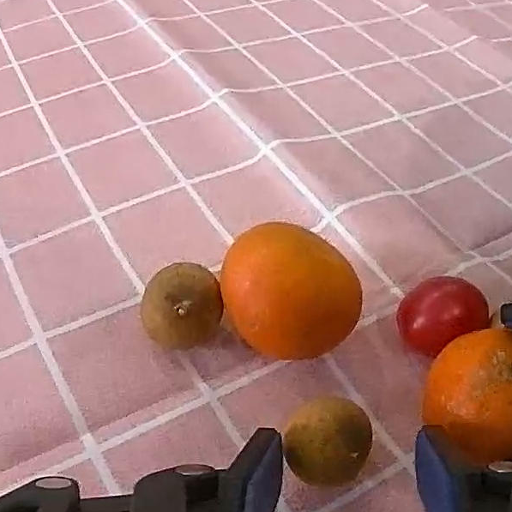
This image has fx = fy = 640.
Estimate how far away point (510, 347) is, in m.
0.170
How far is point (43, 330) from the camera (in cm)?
18.8
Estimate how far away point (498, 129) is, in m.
0.305
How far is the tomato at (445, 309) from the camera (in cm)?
20.2
